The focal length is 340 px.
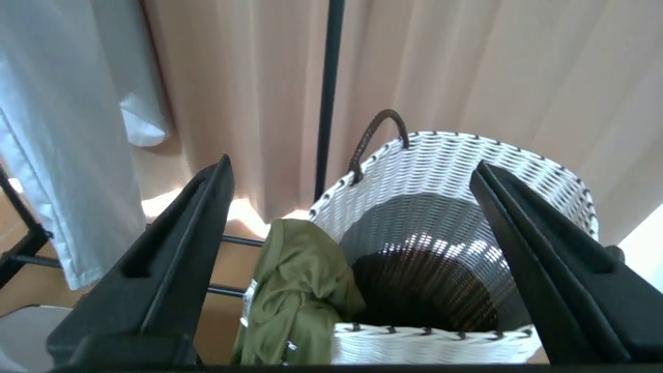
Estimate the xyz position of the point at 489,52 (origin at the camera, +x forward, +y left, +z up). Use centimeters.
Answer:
(65.2, -31.1, 26.3)

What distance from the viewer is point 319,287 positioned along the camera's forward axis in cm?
35.8

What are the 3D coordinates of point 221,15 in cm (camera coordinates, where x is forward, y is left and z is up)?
(65.8, 21.3, 33.9)

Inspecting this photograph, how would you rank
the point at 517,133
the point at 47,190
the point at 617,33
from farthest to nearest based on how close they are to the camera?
1. the point at 517,133
2. the point at 617,33
3. the point at 47,190

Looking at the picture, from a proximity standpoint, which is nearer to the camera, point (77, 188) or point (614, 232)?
point (77, 188)

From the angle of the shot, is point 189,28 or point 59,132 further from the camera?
point 189,28

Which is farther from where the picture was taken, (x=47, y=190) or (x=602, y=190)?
(x=602, y=190)

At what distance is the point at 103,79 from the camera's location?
0.529 m

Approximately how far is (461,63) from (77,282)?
2.557 feet

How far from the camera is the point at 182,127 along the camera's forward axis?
852 millimetres

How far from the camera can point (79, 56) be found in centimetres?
46.9

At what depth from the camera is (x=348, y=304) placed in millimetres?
393

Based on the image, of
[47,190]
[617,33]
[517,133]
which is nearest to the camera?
[47,190]

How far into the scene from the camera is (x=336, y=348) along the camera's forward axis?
0.344 meters

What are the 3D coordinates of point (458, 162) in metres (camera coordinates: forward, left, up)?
(0.644, -0.246, 0.048)

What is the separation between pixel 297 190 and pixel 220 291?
1.075 feet

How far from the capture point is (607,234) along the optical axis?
0.879 metres

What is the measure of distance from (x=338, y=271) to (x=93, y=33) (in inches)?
19.84

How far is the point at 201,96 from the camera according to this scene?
786mm

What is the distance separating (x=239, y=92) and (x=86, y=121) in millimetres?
332

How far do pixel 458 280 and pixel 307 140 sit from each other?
490mm

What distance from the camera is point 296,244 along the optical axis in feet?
1.241

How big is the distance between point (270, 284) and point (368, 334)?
0.369ft
